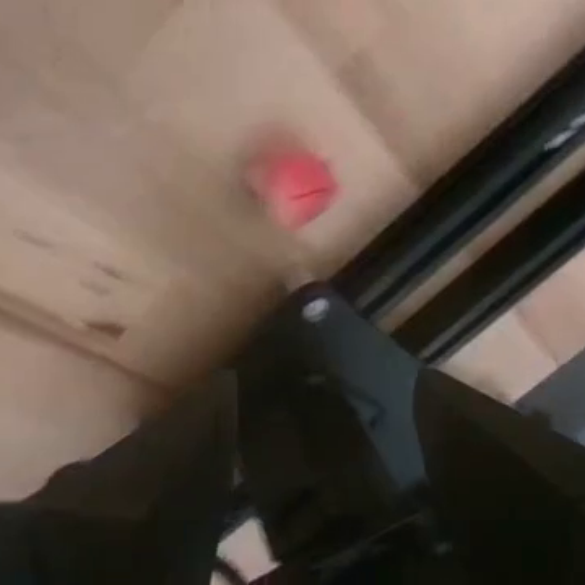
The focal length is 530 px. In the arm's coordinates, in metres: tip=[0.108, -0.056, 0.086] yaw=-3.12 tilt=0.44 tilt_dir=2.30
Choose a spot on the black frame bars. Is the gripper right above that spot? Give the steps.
Black frame bars: pixel (548, 148)
Going straight down, the gripper lands at: (225, 166)
Offset right in the picture ≈ 0.125 m
Offset up in the picture ≈ -0.001 m
Picture right, in the arm's axes = (cos(yaw), sin(yaw)) = (cos(-3.12), sin(-3.12)) = (-1.000, -0.022)
Picture up, in the arm's axes = (-sin(yaw), cos(yaw)) = (0.022, -1.000)
Move = offset right · picture right + offset up · picture up = 0.125 · (-1.000, -0.022) + (-0.001) · (0.022, -1.000) = (-0.125, -0.002) m
Target = tip + move = (0.108, -0.056) + (-0.125, -0.002) = (-0.017, -0.058) m
Distance to move = √((-0.125)² + (-0.002)²) = 0.125 m
Lined up (within 0.02 m)? 0.125 ≥ 0.02, so no
